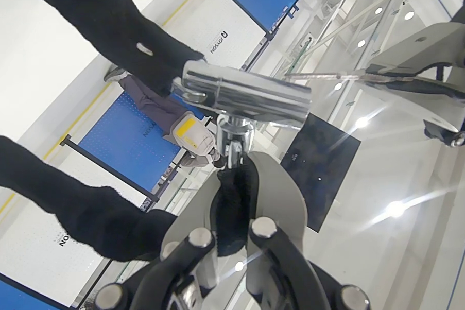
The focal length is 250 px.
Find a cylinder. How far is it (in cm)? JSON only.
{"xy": [251, 93], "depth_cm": 9.3}
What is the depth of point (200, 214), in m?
0.095
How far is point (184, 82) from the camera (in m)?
0.091
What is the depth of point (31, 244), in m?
2.470
